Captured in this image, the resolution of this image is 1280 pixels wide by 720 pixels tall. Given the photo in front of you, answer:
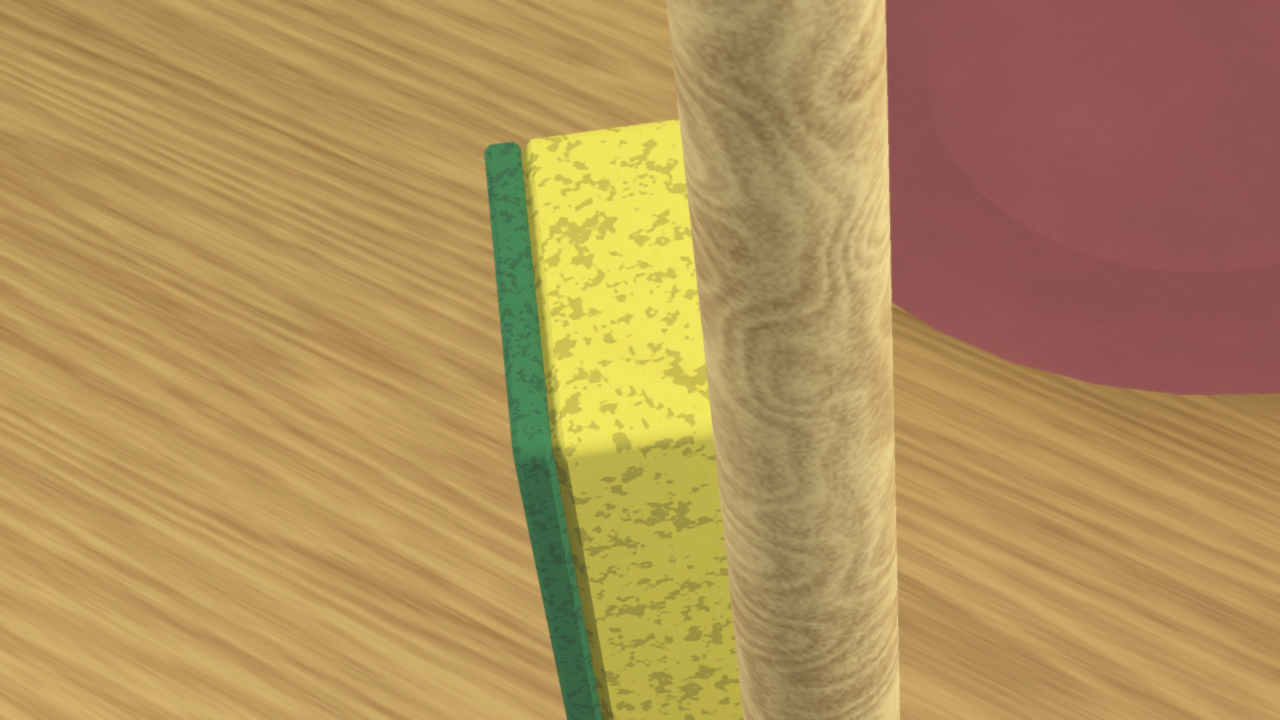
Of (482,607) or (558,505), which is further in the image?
(482,607)

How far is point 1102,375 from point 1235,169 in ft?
0.305

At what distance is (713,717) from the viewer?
47.9 cm

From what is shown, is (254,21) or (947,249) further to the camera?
(254,21)

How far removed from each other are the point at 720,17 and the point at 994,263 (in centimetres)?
51.0

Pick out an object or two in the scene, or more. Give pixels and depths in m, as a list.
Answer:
- sponge (614, 421): 0.417 m

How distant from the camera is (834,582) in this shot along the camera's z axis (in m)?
0.288

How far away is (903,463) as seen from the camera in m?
0.702

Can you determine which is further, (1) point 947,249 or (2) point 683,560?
(1) point 947,249

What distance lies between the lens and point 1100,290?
720mm

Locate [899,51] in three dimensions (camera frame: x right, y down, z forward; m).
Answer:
(0.074, -0.088, 0.782)

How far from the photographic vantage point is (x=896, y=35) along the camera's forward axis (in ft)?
2.576

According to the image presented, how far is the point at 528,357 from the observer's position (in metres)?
0.426

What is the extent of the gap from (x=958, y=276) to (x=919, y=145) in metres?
0.055

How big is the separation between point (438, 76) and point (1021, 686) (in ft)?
0.857

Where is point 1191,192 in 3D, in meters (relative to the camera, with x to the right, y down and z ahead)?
(0.149, -0.045, 0.744)

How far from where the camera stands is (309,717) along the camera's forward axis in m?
0.671

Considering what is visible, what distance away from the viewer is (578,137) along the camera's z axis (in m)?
0.455
